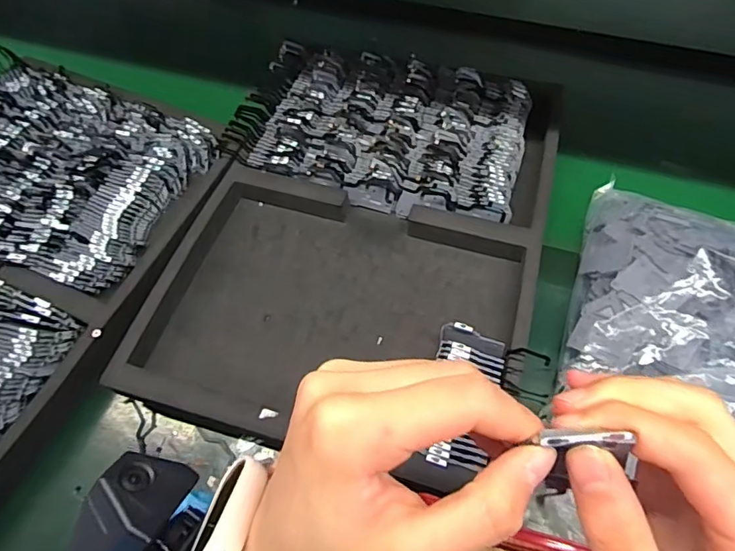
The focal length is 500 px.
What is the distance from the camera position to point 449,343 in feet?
1.21

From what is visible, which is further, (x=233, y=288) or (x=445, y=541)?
(x=233, y=288)

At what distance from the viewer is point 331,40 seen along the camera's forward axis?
42.36 inches

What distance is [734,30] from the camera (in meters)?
0.80

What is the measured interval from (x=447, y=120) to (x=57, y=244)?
37.6 centimetres

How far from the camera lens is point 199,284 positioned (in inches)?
17.51

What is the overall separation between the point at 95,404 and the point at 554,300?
1.312 feet

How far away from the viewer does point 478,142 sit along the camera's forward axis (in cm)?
48.7

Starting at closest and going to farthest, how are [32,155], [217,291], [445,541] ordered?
[445,541]
[217,291]
[32,155]

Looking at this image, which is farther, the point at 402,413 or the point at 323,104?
the point at 323,104

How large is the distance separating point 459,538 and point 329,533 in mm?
37

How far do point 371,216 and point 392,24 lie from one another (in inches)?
29.33

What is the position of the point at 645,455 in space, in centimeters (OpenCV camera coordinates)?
(7.9, 5.1, 13.6)

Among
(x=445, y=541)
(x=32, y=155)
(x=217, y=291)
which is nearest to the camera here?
(x=445, y=541)

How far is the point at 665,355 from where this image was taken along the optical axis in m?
0.35

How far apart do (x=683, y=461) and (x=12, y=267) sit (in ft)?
1.63

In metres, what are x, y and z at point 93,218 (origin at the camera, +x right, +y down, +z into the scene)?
(-0.246, -0.051, 0.462)

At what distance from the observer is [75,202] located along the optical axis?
0.47 m

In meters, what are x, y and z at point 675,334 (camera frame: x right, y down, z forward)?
(0.221, 0.042, 0.346)

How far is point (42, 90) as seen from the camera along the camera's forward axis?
53.5cm

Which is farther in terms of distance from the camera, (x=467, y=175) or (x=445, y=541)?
(x=467, y=175)

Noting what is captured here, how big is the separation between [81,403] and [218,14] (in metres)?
0.88

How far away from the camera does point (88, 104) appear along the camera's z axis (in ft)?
1.71
